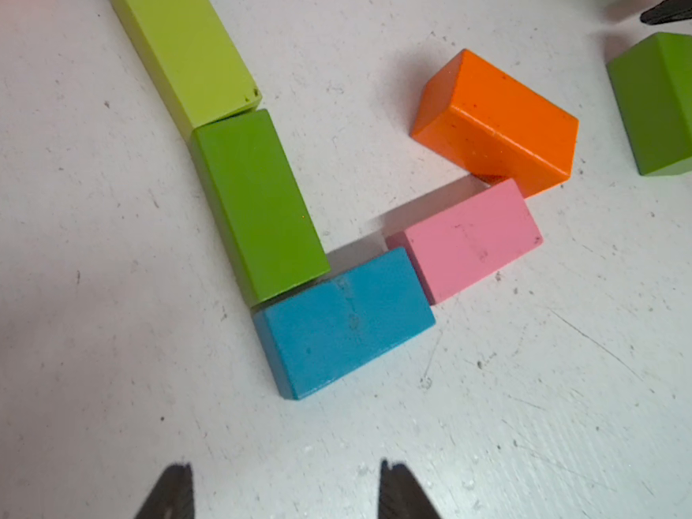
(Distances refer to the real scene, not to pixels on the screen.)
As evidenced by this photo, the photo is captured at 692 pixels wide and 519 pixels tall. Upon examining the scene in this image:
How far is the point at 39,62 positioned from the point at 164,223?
69mm

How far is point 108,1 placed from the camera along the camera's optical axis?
181 mm

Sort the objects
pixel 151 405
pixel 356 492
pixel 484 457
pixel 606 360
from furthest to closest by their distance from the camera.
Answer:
pixel 606 360 → pixel 484 457 → pixel 356 492 → pixel 151 405

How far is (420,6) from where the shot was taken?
0.245 m

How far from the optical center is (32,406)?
15.1 centimetres

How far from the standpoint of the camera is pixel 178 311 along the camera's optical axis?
17.4cm

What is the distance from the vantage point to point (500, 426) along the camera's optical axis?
22.0cm

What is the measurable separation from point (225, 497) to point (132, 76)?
138mm

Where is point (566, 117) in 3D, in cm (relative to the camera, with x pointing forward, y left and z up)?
(22.8, -9.0, 5.6)

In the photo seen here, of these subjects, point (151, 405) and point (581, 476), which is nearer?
point (151, 405)

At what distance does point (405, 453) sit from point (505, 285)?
78mm

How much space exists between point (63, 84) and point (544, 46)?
22.9 centimetres

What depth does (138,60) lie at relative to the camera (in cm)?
18.2

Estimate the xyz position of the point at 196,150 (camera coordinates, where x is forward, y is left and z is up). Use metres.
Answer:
(0.177, 0.052, 0.036)

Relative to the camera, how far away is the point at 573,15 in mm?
289

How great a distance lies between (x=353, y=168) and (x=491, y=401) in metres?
0.100

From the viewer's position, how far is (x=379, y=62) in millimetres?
229

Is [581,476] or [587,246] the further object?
[587,246]

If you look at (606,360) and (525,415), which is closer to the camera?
(525,415)

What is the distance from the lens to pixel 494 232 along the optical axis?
21.8 centimetres

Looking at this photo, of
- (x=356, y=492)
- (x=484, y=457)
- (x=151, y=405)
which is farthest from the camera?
(x=484, y=457)

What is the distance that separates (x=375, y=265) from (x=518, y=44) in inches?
5.80

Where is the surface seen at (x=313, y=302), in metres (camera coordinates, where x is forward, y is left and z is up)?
(0.180, 0.012, -0.013)
